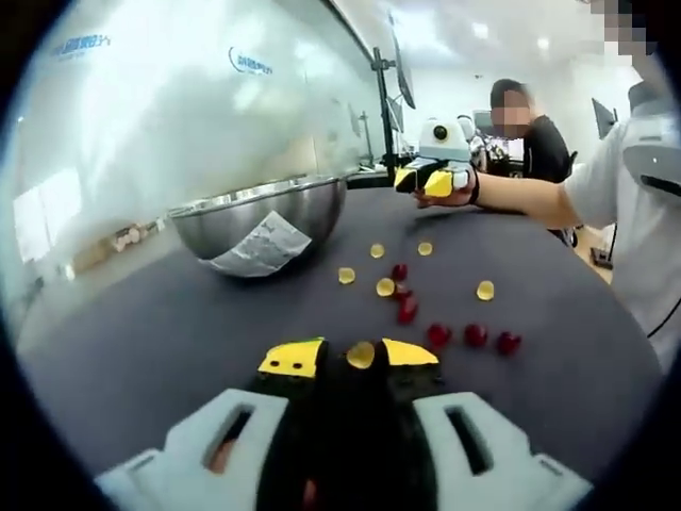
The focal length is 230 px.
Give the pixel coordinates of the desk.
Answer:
(160, 341)

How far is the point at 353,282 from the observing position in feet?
0.69

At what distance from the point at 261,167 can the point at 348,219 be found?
0.52 m

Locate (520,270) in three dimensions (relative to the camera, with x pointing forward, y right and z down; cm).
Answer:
(17.9, 17.9, 2.5)

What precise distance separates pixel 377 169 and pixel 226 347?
63.99 inches

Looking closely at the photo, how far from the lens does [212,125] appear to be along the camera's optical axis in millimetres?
496

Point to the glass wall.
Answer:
(181, 117)

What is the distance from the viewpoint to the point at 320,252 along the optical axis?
28.6 centimetres

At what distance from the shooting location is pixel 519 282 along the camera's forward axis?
16.3 cm

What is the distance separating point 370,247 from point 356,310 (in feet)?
0.42

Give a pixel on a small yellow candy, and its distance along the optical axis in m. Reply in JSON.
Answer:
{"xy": [361, 353], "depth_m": 0.123}

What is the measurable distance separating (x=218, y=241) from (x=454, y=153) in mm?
329

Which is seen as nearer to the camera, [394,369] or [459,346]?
[394,369]

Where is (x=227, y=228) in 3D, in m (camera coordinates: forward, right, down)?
(0.149, -0.088, -0.013)

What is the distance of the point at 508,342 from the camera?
0.10 m

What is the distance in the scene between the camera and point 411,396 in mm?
63

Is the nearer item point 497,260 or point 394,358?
point 394,358

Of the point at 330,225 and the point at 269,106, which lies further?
the point at 269,106

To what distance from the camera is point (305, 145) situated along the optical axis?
1055 millimetres

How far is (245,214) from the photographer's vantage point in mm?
147
